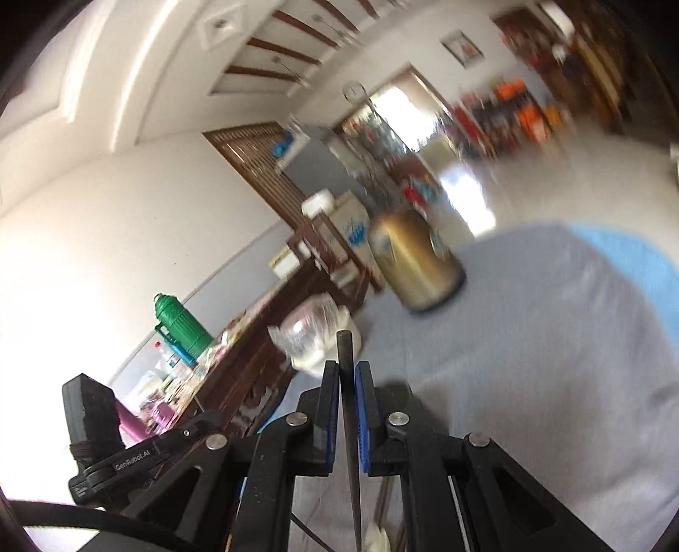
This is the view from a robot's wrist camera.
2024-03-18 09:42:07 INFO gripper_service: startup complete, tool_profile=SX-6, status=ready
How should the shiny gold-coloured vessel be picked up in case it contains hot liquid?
By its handle, keeping it upright.
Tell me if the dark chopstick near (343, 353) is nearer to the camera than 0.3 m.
Yes.
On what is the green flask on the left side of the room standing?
The green flask is standing on a dark wooden piece of furniture against the wall.
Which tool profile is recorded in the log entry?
The recorded tool profile is SX-6.
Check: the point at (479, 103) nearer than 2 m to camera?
No.
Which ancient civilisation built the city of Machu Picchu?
The Inca civilisation.
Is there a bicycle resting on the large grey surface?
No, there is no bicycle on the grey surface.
